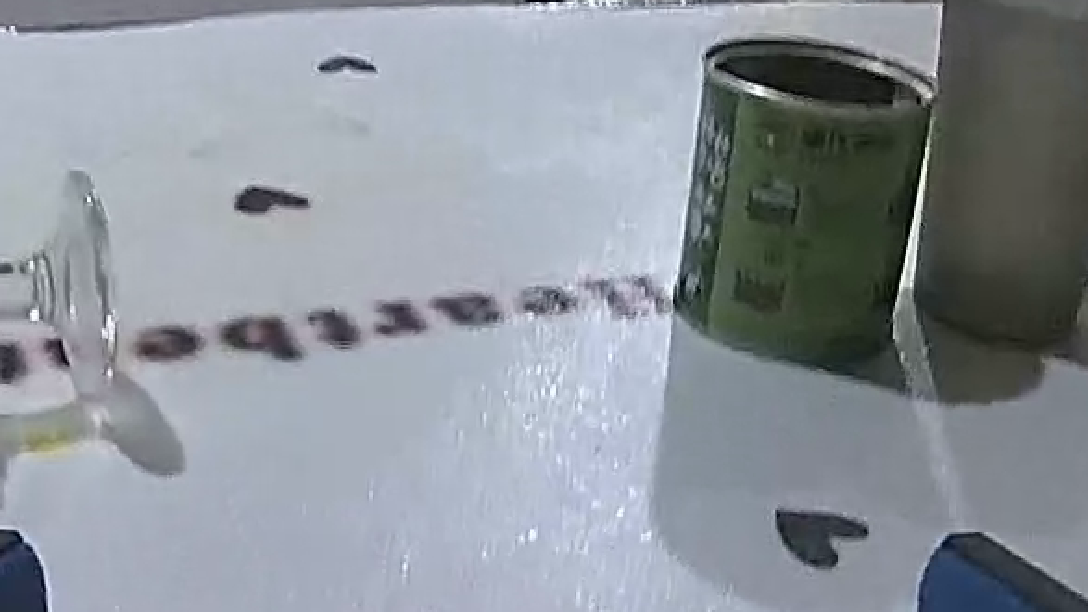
1. Which way does the frosted grey cup travel if it's shoved inward, toward the photo's middle, right or left?
(a) right
(b) left
b
2. Would cropping away the left half of the photo leave the frosted grey cup in it?
(a) yes
(b) no
a
